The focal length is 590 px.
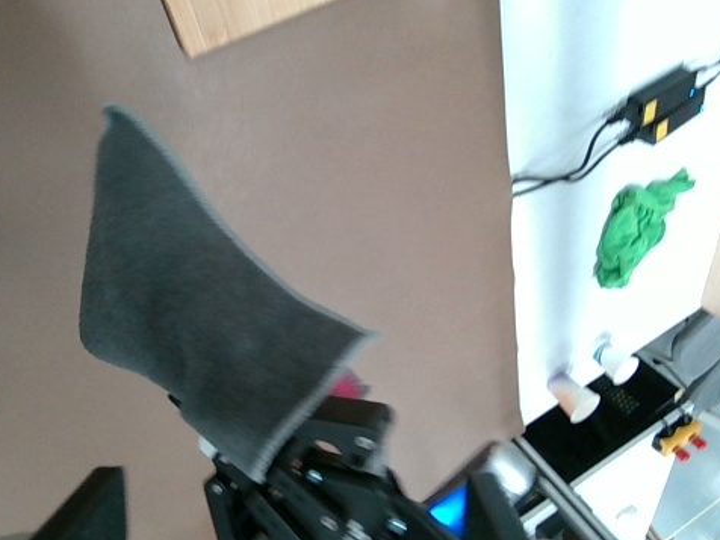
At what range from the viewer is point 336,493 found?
0.822 feet

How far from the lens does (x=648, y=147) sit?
101.0 centimetres

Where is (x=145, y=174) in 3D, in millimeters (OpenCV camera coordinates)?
(-105, -47, 285)

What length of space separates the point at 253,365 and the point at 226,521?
9.5 centimetres

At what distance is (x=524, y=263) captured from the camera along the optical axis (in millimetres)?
1015

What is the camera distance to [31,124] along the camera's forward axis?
49.6cm

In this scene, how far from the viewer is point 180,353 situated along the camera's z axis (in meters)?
0.257

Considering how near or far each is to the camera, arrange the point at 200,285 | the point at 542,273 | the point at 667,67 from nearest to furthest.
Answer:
the point at 200,285 → the point at 667,67 → the point at 542,273

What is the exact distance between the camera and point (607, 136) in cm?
93.4

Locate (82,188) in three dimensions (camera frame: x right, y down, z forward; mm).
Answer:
(-266, -78, 549)

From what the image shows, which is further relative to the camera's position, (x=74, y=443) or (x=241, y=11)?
(x=74, y=443)

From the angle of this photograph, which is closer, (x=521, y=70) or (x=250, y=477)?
(x=250, y=477)

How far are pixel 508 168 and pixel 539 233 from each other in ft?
0.581

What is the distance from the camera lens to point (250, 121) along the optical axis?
23.75 inches

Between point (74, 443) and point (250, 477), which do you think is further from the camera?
point (74, 443)

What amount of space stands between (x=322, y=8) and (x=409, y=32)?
11.1 cm

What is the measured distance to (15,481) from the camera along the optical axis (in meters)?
0.700

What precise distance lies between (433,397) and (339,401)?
887 millimetres

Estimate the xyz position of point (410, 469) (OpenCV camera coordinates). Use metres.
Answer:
(0.106, 0.422, 1.233)

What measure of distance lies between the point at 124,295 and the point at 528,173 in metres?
0.725

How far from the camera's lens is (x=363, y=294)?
2.768 feet

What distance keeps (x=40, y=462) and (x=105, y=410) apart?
0.340 ft

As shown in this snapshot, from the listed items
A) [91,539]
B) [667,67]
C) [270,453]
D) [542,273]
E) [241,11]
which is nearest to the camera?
[91,539]
